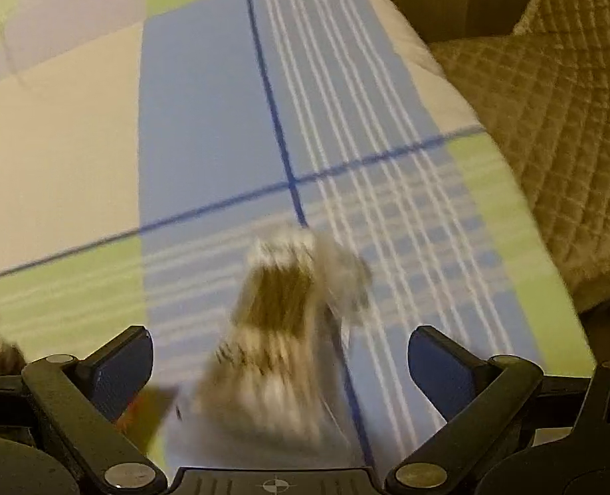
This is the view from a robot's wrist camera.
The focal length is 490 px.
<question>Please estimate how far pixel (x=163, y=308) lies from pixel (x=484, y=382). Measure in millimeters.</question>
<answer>around 151 mm</answer>
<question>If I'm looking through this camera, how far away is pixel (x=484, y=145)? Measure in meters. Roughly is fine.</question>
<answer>around 0.22 m</answer>
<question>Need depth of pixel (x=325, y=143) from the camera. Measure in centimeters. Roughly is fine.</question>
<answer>around 24 cm</answer>
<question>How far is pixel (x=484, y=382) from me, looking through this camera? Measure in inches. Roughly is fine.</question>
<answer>around 4 in</answer>
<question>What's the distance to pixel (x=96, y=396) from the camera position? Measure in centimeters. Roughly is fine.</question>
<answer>around 10 cm</answer>
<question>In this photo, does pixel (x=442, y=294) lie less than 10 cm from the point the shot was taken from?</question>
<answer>no</answer>
